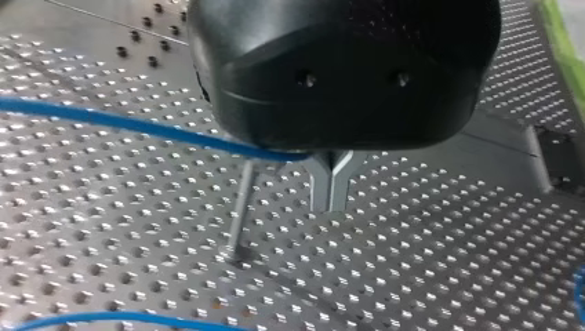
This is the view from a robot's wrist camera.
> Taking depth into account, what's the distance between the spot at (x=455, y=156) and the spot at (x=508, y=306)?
16.0 centimetres.
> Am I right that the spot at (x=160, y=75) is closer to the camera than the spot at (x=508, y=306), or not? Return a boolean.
False
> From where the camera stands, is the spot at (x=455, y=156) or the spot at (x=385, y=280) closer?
The spot at (x=385, y=280).
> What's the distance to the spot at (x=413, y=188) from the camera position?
38.8 centimetres.
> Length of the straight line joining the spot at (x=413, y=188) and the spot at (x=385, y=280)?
10.6 centimetres.
